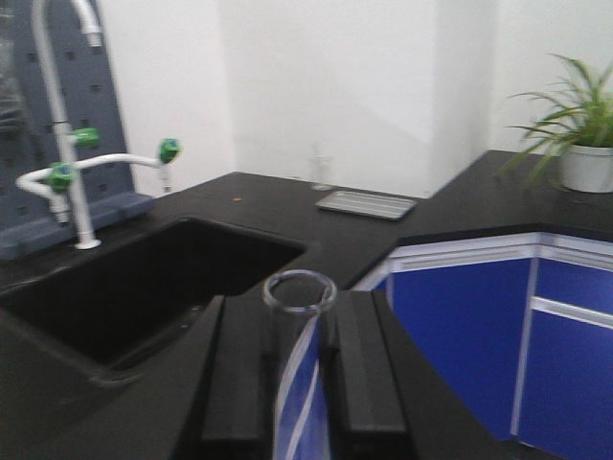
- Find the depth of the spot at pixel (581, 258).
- That's 43.9in.
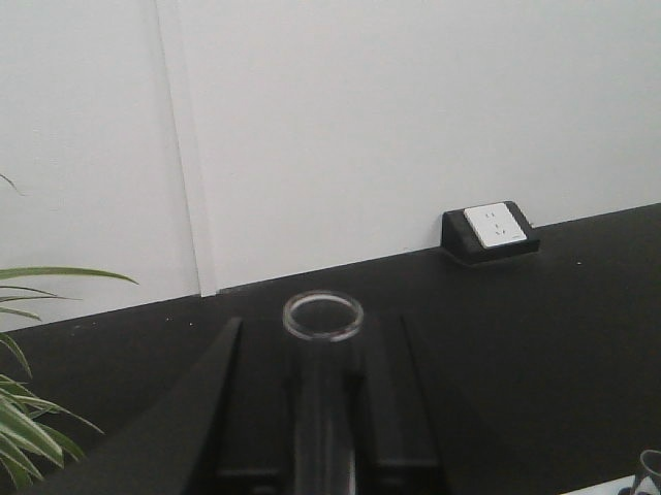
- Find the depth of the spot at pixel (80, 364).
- That's 26.0in.
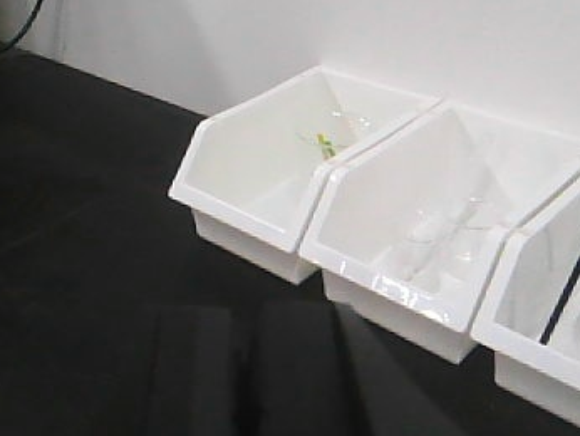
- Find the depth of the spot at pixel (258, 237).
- That's 28.0in.
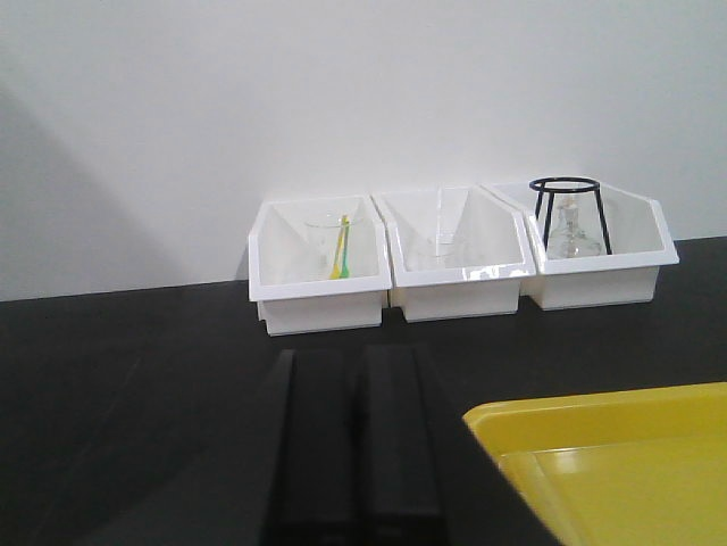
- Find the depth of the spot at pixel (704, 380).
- That's 19.2in.
